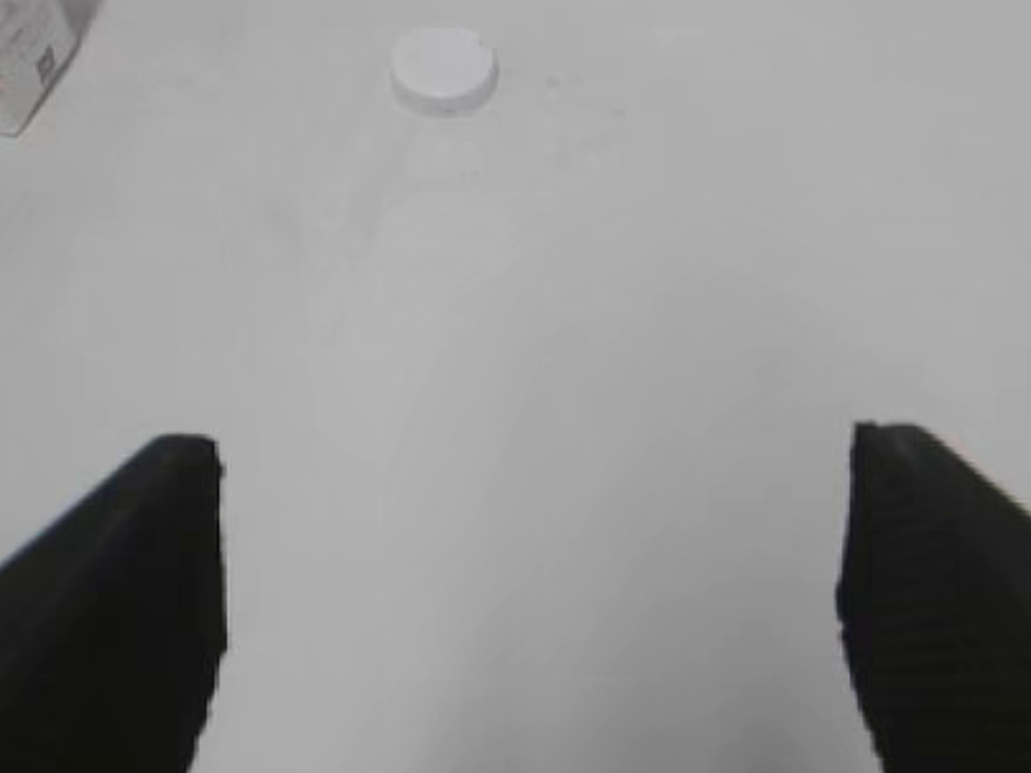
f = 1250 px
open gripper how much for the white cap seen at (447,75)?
3.9cm
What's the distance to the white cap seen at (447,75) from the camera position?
47.2cm
